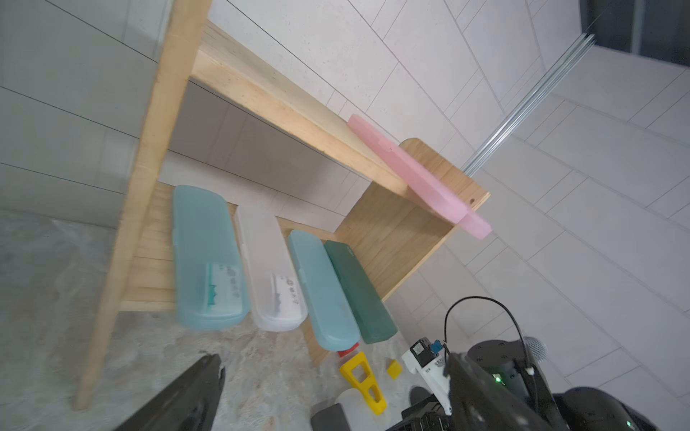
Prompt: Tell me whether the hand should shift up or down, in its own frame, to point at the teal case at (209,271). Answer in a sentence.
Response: To aim directly at the teal case at (209,271), the end effector must shift, in its own frame, down.

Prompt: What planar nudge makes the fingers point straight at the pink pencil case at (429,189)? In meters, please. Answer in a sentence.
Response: In the plane perpendicular to the gripper's axis, the tool must move to align with the pink pencil case at (429,189) by 0.098 metres right and 0.008 metres up.

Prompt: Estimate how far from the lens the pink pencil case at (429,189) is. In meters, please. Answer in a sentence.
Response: Seen from the camera, the pink pencil case at (429,189) lies at a depth of 0.248 metres.

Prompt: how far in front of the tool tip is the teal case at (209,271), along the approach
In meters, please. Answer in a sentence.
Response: The along-axis distance from the fingertips to the teal case at (209,271) works out to 0.161 metres.

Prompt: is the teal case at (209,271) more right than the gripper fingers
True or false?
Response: False

